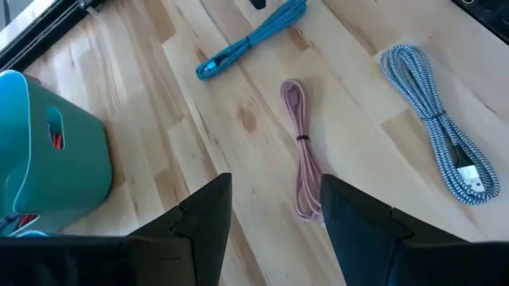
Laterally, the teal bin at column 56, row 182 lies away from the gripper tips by 24 centimeters left.
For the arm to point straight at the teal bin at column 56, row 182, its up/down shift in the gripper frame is 8 centimeters down.
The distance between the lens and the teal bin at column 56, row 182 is 29 centimeters.
